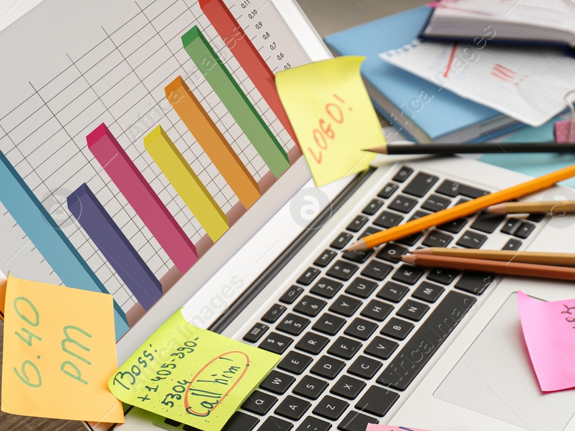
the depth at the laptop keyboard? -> Around 678 mm.
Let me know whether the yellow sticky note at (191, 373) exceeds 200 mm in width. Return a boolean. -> False
